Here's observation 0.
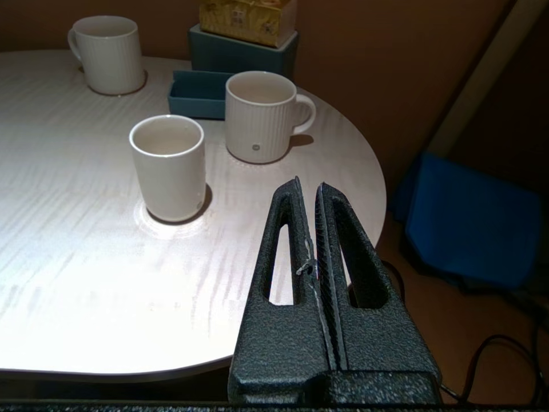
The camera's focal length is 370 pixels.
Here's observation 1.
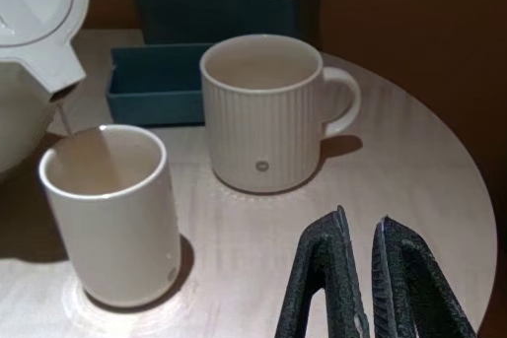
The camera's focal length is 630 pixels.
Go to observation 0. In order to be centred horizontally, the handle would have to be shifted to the right.
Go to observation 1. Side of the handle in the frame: right.
